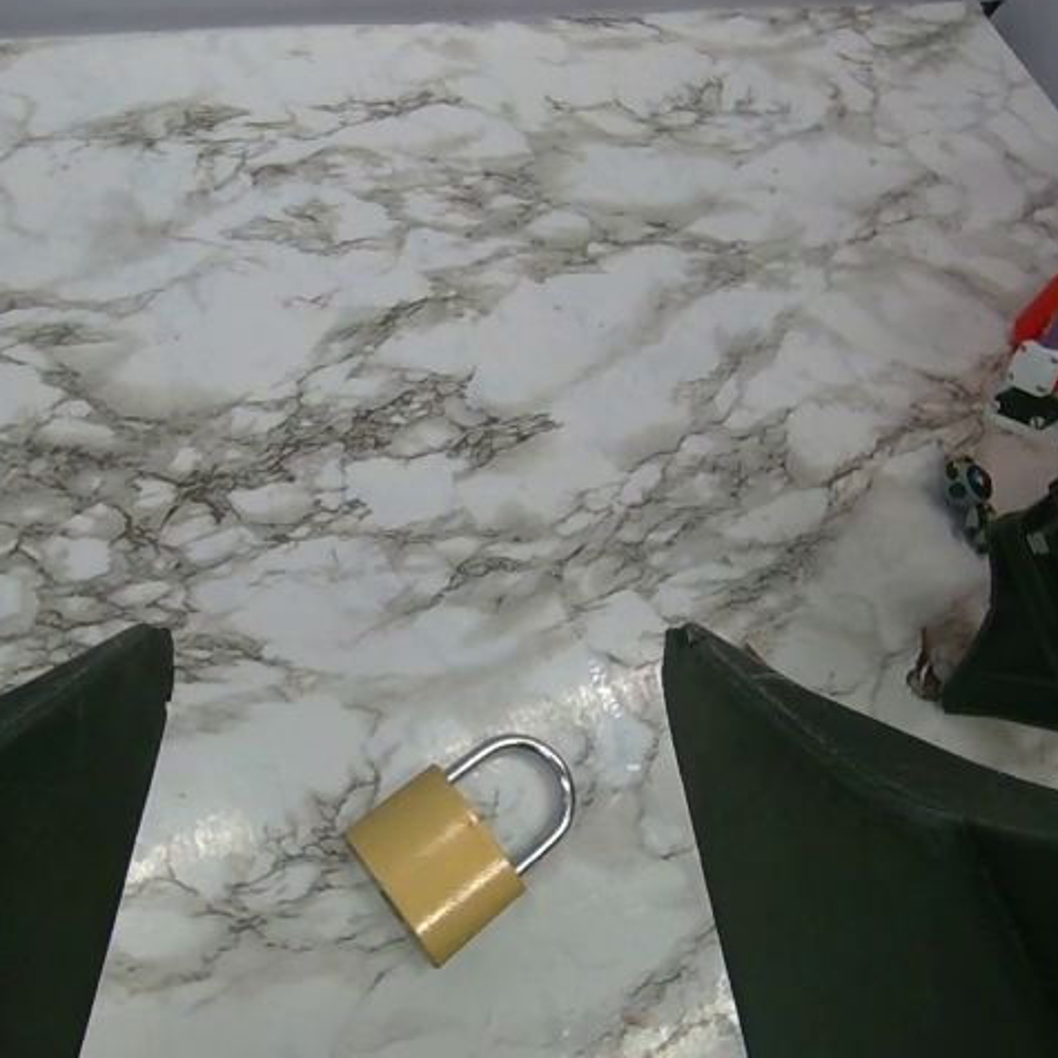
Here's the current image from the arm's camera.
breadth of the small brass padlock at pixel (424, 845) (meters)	0.06
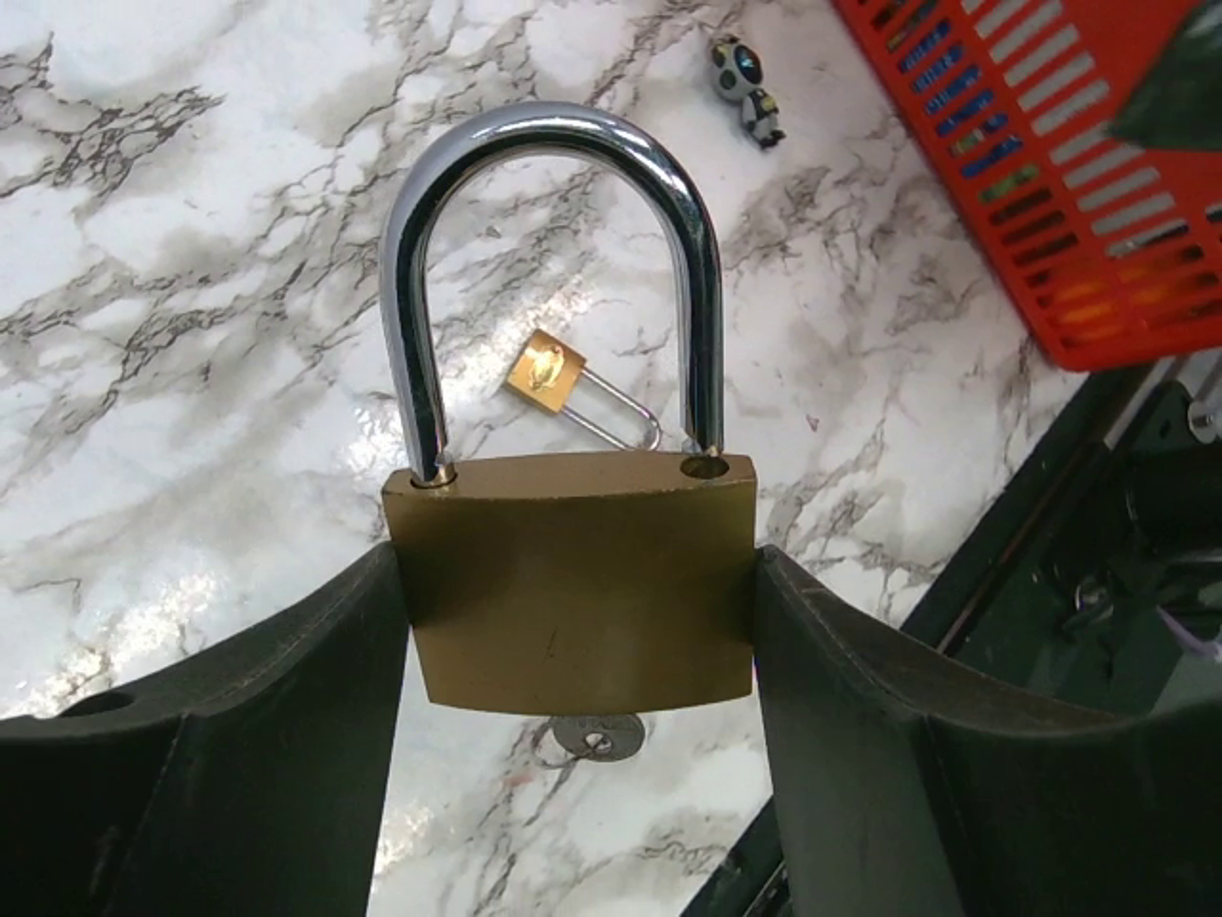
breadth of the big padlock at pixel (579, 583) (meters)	0.05
